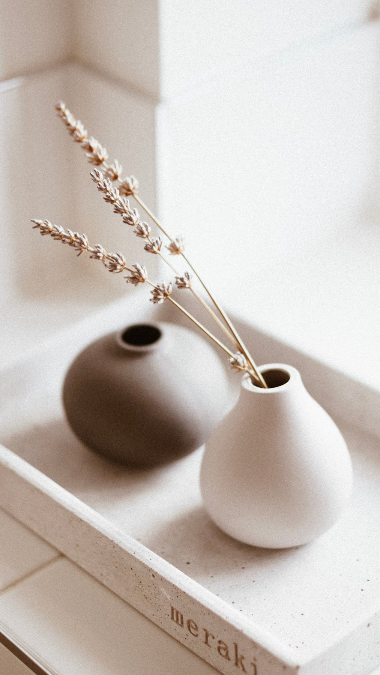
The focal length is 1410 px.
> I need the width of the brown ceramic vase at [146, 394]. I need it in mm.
It's about 96 mm across.
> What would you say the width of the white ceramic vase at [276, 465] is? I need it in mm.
About 79 mm across.
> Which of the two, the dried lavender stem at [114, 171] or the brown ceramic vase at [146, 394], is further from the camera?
It would be the brown ceramic vase.
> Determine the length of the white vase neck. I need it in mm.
My estimate is 32 mm.
